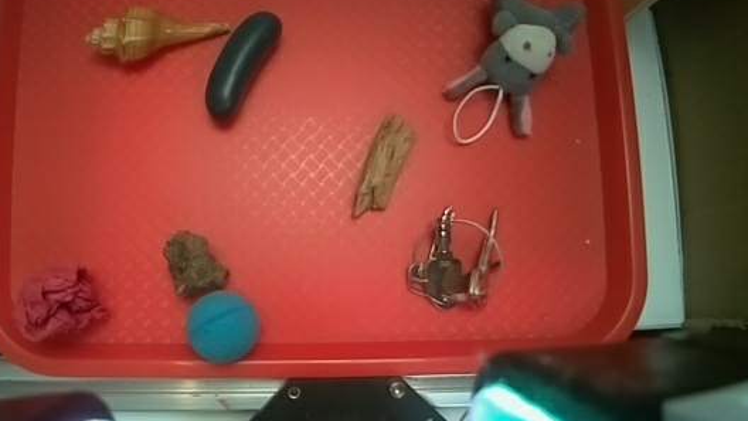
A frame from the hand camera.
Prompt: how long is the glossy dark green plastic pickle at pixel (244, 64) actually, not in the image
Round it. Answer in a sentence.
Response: It's about 7 centimeters long.

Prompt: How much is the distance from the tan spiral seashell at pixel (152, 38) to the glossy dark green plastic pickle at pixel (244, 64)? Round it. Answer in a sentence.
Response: That's roughly 6 centimeters.

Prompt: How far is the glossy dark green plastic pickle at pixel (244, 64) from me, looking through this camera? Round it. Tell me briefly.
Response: Depth: 26 centimeters.

